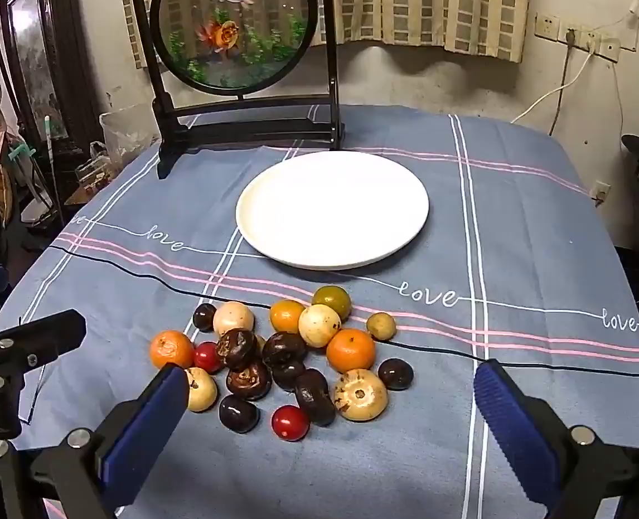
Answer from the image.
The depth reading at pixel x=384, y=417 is 274 mm.
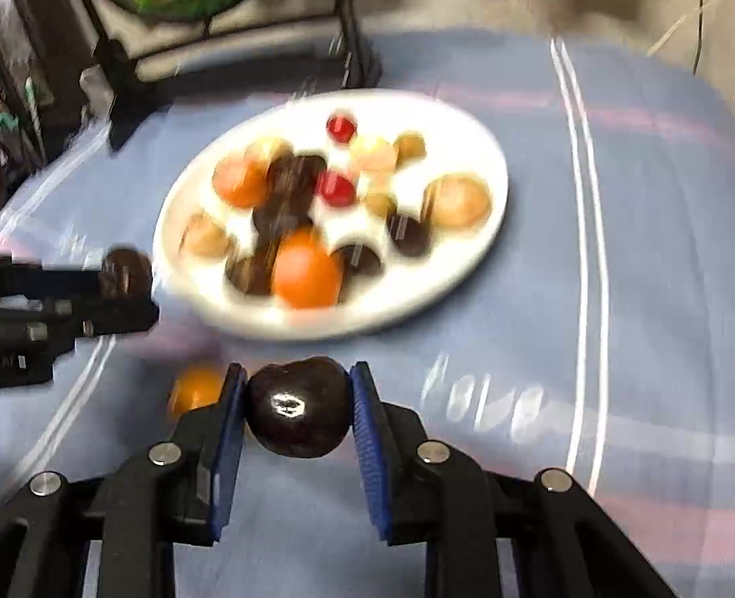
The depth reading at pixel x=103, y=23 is 376 mm.
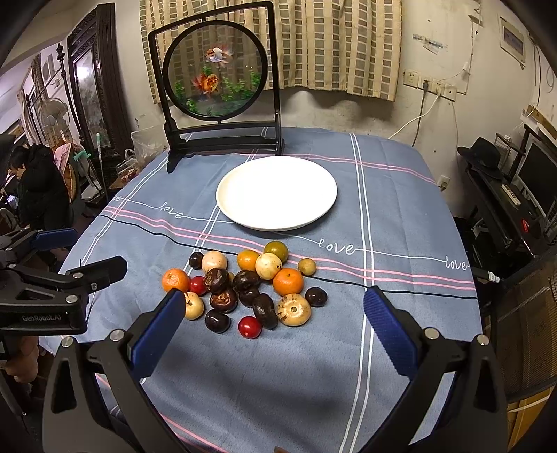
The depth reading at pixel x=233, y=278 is 326 mm.
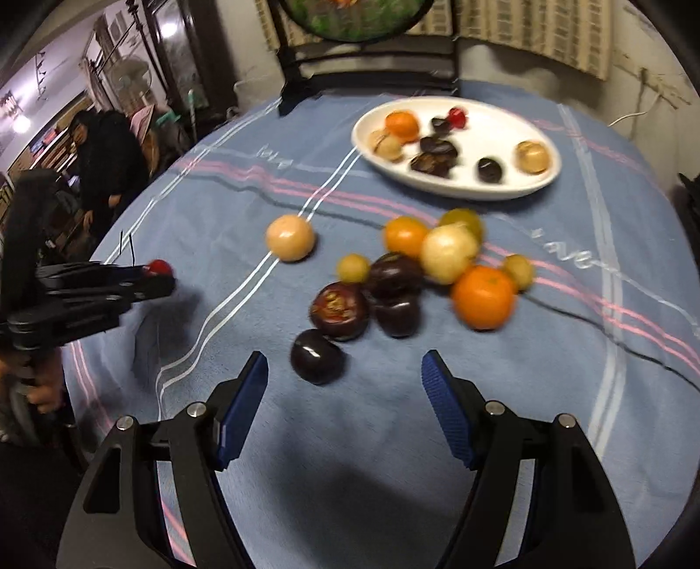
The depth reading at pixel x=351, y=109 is 397 mm.
